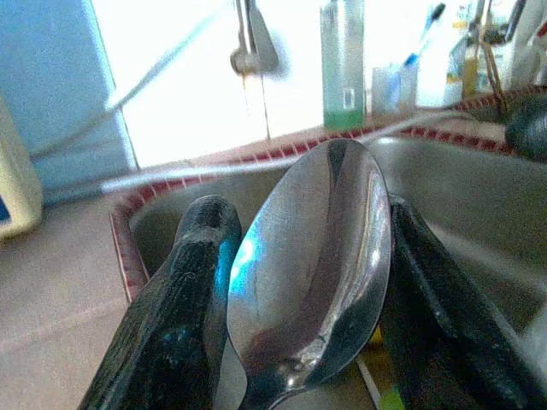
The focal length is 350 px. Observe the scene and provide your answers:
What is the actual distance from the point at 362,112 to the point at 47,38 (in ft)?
1.347

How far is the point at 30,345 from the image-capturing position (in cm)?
17.4

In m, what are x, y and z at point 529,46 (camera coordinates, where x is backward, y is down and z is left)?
(-0.627, -0.292, -0.462)

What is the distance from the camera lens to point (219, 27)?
0.436 metres

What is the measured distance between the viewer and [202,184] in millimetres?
397

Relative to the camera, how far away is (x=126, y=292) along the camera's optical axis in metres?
0.210

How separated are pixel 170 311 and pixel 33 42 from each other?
0.414 meters

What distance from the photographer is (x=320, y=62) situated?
1.767ft

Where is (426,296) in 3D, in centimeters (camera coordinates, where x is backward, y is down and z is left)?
(-6.2, 1.6, -2.7)

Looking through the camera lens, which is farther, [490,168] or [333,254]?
[490,168]

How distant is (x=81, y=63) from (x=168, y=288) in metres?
0.405

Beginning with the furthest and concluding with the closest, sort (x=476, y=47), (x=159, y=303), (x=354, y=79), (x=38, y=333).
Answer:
(x=476, y=47) > (x=354, y=79) > (x=38, y=333) > (x=159, y=303)

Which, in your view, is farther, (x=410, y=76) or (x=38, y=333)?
(x=410, y=76)

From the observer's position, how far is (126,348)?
0.190 feet

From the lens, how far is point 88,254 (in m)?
0.249

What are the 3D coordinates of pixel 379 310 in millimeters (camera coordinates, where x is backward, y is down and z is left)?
(-71, 21, -21)

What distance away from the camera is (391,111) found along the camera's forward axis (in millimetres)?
561

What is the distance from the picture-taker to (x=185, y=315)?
2.40 inches

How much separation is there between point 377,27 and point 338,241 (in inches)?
23.49

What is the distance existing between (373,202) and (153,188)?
331mm

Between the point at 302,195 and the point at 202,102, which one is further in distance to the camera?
the point at 202,102

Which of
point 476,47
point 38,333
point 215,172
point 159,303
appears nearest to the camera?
point 159,303
